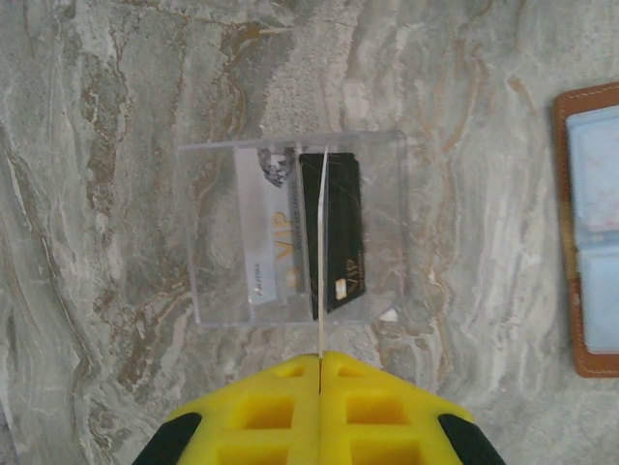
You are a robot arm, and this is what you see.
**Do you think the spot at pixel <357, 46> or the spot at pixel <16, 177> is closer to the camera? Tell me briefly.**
The spot at pixel <357, 46>.

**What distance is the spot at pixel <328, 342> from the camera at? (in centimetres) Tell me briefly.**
Somewhere near 26.7 cm.

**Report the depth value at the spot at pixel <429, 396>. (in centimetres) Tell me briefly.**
6.9 cm from the camera.

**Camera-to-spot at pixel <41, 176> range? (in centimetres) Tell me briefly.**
I'd estimate 31.8 cm.

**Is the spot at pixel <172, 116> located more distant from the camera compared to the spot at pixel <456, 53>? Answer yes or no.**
Yes.

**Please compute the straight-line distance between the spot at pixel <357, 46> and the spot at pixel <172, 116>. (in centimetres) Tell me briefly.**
About 13.8 cm, straight-line.

